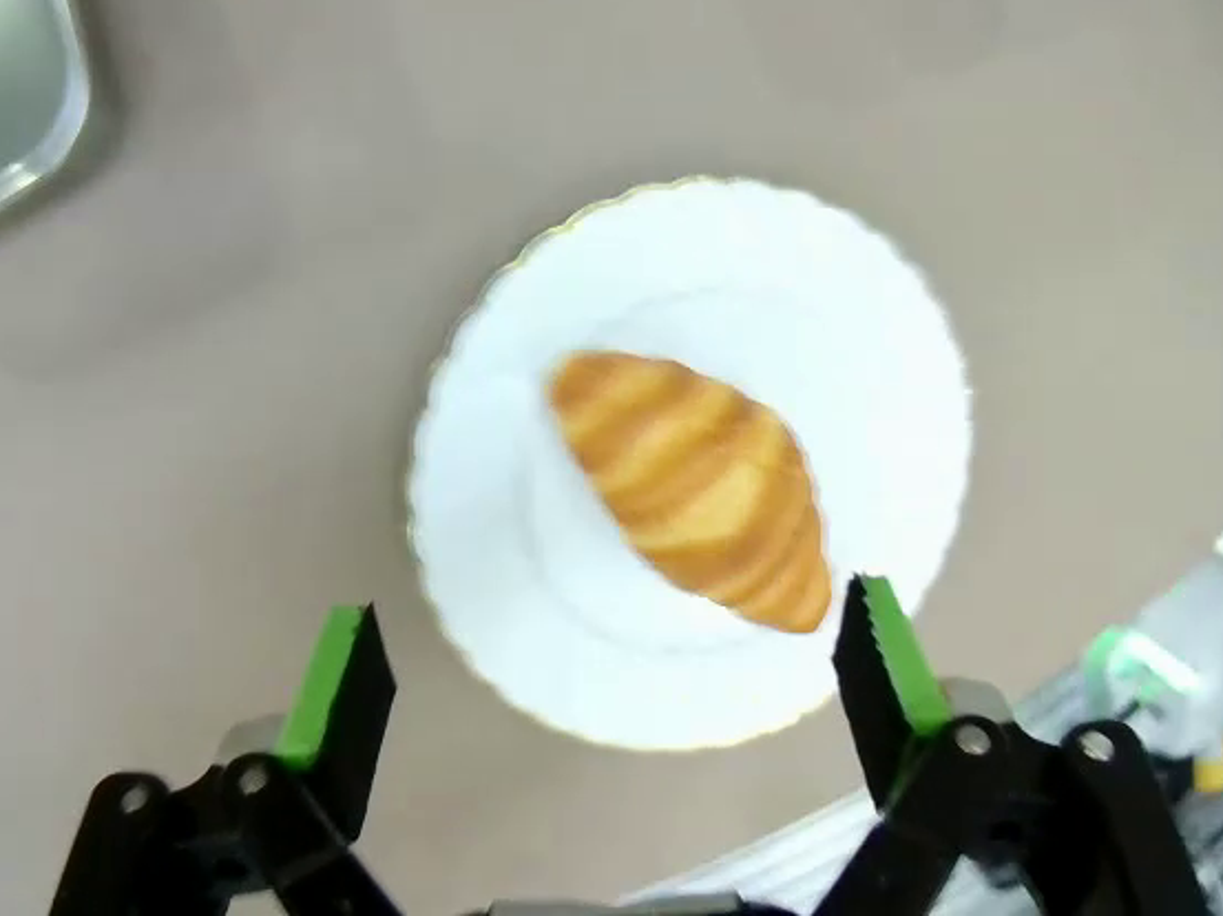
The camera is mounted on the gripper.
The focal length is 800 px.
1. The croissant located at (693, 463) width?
6.7 cm
